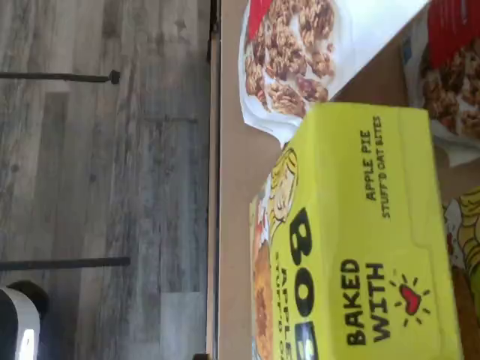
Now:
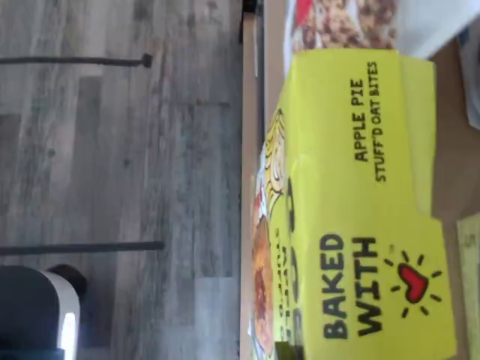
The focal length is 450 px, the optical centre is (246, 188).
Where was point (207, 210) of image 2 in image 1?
[174, 225]
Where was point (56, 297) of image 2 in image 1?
[15, 314]
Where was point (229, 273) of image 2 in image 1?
[196, 287]
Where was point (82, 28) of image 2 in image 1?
[50, 45]
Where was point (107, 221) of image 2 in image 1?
[72, 237]
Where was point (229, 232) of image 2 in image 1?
[196, 247]
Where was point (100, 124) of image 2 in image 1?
[66, 139]
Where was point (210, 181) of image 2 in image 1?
[177, 196]
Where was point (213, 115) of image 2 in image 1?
[181, 132]
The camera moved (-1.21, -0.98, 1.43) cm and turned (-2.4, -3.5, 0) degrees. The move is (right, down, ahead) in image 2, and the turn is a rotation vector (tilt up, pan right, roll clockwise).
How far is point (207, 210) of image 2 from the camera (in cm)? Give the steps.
Match in image 1: (174, 225)
Lens distortion: small
With the camera's turn undone = (174, 225) rotated by (2.4, 3.5, 0) degrees = (202, 206)
Shift in x = 202 - 207 = -5 px, too small to triangulate
Estimated depth: about 104.6 cm
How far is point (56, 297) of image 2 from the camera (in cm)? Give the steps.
Match in image 1: (15, 314)
Lens distortion: small
With the camera's turn undone = (15, 314) rotated by (2.4, 3.5, 0) degrees = (51, 291)
Shift in y = 291 - 297 = -6 px, too small to triangulate
Estimated depth: about 66.1 cm
